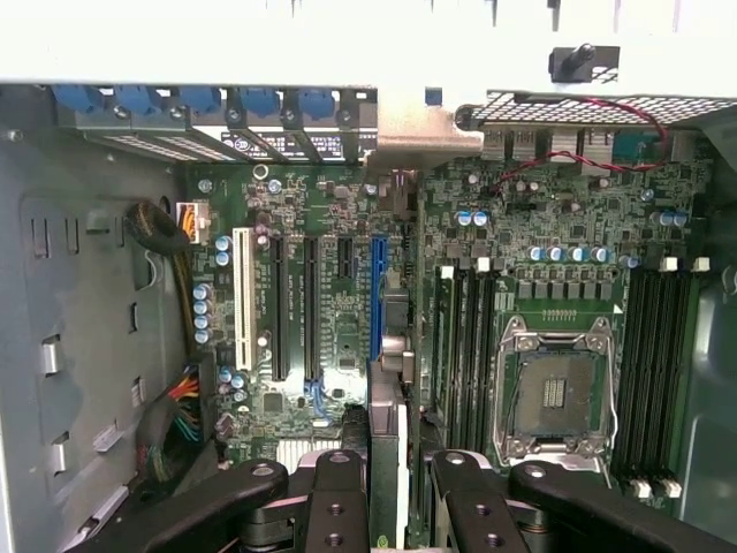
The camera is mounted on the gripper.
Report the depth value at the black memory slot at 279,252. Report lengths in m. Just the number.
0.272
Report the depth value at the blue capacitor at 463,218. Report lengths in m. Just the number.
0.270
